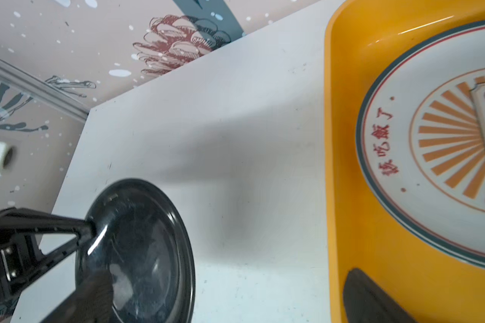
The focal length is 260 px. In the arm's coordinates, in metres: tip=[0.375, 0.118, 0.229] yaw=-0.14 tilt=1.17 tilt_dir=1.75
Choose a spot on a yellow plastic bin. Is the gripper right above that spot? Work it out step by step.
Yellow plastic bin: pixel (339, 147)
Going straight down, the gripper lands at: (359, 303)
Gap right in the picture: about 0.029 m, ignoring height (the point only appears left of the landing spot because of the viewpoint)
Gap up in the picture: about 0.118 m
Picture right, in the arm's axes = (cos(yaw), sin(yaw)) = (cos(-0.14), sin(-0.14)) = (0.990, -0.140)
Picture up, in the arm's axes = (-sin(yaw), cos(yaw)) = (0.140, 0.990)
Move = gap right * picture right + gap up * picture up = 0.029 * (0.990, -0.140) + 0.118 * (0.140, 0.990) = (0.045, 0.113) m
Goal = tip + move = (0.375, 0.118) + (0.045, 0.113) = (0.420, 0.231) m
Distance to move = sqrt(0.045^2 + 0.113^2) = 0.122 m
Lined up (within 0.02 m)? 0.122 >= 0.02, so no
